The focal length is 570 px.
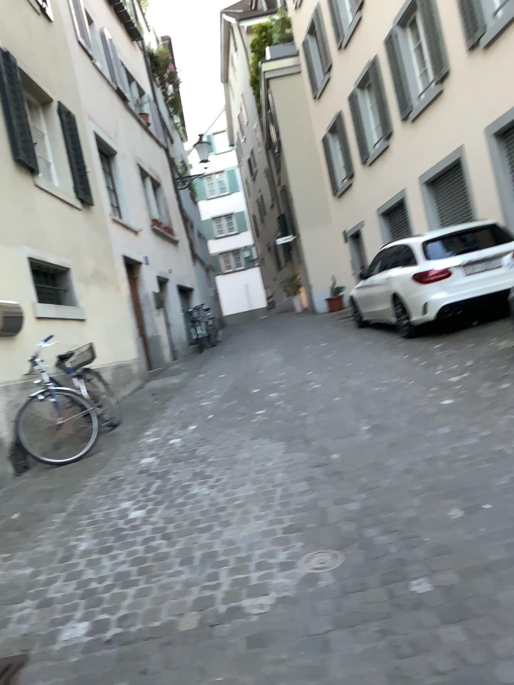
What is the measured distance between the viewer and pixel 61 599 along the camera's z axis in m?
2.59

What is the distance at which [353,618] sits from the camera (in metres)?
2.01

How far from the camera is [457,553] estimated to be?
226 cm

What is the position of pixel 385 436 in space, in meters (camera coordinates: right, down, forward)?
(0.88, 0.68, 3.87)

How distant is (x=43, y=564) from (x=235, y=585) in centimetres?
121

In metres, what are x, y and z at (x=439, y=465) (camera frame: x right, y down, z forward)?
(1.01, 0.72, 3.16)

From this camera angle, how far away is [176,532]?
9.88 ft

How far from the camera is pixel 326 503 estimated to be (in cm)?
301

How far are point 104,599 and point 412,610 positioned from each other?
1328mm

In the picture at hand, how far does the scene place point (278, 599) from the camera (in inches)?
87.1

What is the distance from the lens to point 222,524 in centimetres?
300

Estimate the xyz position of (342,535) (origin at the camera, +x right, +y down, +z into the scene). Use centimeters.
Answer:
(40, 91, 261)

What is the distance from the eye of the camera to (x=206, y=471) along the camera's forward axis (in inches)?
155

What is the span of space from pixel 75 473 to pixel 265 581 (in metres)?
2.58

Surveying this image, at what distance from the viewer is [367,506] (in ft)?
9.40
